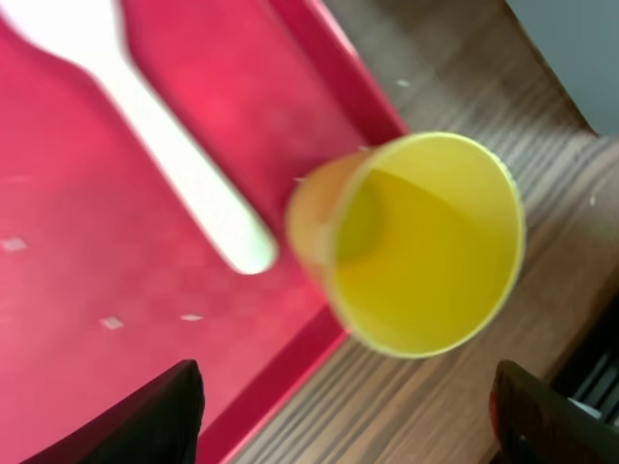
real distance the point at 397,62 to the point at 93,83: 14.0 centimeters
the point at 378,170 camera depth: 20.0 centimeters
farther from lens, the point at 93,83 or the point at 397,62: the point at 397,62
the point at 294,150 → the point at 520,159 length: 14.6 centimeters
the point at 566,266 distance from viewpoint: 27.6 centimeters
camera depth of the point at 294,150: 20.0 centimeters
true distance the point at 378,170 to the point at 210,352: 11.8 centimeters
